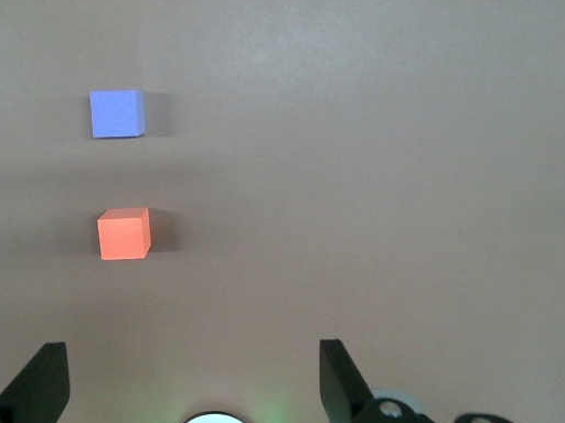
**Question:** Would telling the robot to swing its gripper leftward in the camera frame send it toward it or away from it, with respect to the blue block @ (117, 110)?
(A) away from it (B) toward it
**Answer:** B

**Question:** Scanning the photo bottom row first and moving up, which gets encountered earlier, the orange block @ (125, 228) or the blue block @ (117, 110)?
(A) the blue block (B) the orange block
**Answer:** B

**Question:** The orange block @ (125, 228) should sit in the middle of the final image. Adding canvas is not allowed, only trimming: which side, right or left?
(A) left (B) right
**Answer:** B

**Question:** If you counted objects on each side of the photo's vertical midline, which side's count, left or right, would leave out the blue block @ (117, 110)?
(A) right (B) left
**Answer:** A

